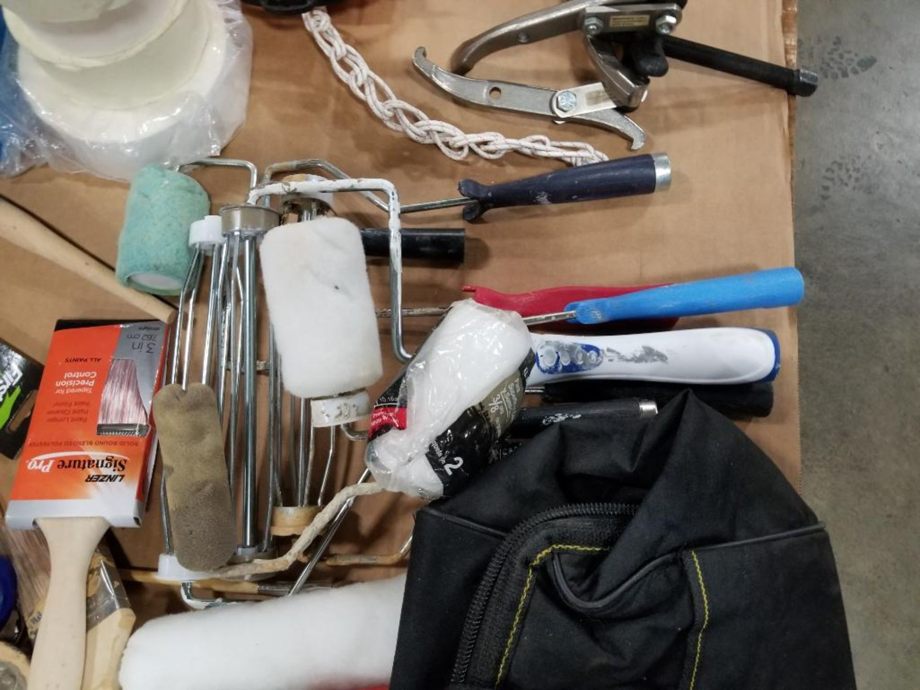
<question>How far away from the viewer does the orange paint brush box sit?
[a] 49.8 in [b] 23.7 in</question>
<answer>b</answer>
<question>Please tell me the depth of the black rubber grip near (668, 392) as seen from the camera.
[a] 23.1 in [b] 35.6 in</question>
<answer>a</answer>
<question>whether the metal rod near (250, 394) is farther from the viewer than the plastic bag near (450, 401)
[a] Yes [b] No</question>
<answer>a</answer>
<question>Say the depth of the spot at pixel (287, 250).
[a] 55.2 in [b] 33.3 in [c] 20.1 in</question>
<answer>c</answer>
